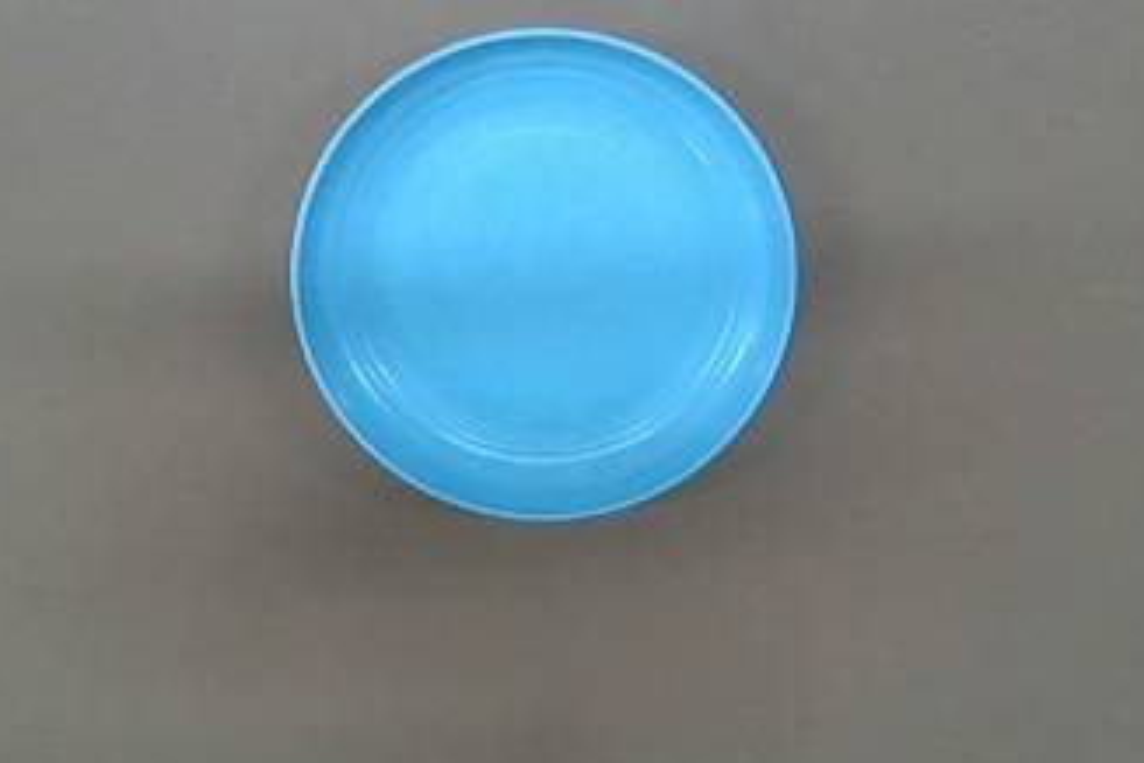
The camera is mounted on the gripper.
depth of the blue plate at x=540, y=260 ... 55 cm.
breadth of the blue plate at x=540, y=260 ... 20 cm.
